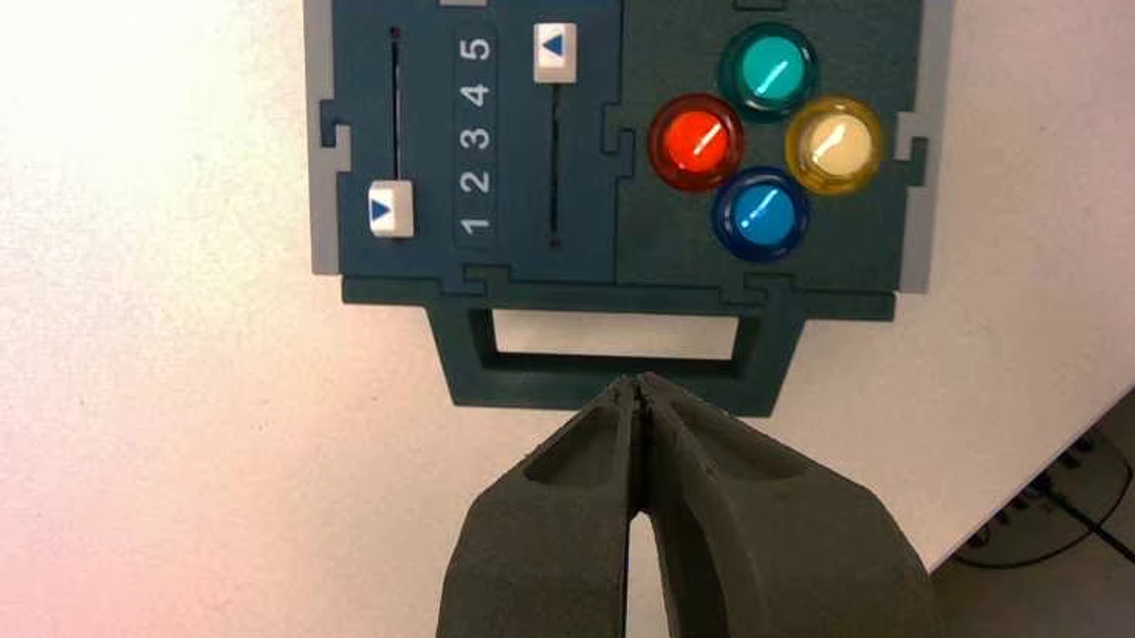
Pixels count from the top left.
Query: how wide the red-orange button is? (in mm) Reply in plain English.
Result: Maybe 33 mm.
